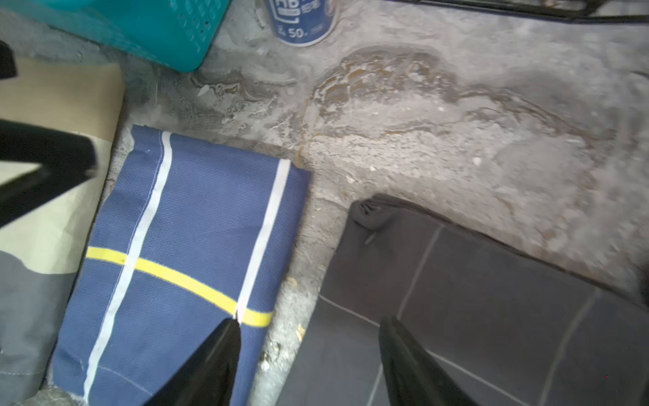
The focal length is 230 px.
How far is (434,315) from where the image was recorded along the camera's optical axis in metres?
0.15

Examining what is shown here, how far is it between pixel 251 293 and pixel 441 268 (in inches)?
5.18

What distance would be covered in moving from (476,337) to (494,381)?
24 millimetres

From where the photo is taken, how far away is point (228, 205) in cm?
17.9

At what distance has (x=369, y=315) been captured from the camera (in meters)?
0.15

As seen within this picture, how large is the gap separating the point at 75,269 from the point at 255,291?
17.6cm

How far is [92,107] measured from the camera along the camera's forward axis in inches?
8.15

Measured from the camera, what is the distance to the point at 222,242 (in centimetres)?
17.6

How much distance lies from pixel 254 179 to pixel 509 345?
198 mm

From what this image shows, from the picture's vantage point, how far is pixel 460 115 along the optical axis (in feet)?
0.59

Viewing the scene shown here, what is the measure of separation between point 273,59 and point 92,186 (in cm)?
19.9

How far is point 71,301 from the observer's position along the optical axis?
18.5cm

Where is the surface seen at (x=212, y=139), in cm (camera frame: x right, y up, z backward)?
(-9.6, 5.3, -21.0)

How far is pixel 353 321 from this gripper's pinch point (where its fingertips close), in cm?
6.7

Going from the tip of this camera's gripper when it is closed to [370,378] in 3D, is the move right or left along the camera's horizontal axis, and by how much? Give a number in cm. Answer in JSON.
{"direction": "right", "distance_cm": 3.5}

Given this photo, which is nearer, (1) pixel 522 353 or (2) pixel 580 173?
(1) pixel 522 353

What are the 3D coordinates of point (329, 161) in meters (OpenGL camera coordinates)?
(0.012, 0.031, -0.191)

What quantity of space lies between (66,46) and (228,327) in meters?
0.36

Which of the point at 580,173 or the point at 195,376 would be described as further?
the point at 580,173

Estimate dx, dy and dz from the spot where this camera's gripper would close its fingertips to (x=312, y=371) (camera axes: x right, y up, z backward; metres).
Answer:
(-0.002, -0.055, -0.056)

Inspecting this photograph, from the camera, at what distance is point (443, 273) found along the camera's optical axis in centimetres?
14.8

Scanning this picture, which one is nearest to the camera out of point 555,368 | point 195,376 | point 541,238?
point 195,376

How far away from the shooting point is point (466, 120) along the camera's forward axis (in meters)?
0.18

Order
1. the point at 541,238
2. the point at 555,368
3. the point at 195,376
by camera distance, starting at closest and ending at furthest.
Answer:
the point at 195,376
the point at 555,368
the point at 541,238

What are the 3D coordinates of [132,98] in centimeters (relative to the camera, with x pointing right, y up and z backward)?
(-18.6, 9.7, -23.0)

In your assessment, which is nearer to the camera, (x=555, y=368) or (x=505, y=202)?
(x=555, y=368)

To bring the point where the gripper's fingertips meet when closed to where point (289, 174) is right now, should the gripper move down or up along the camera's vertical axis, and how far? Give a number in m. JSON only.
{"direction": "up", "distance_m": 0.070}
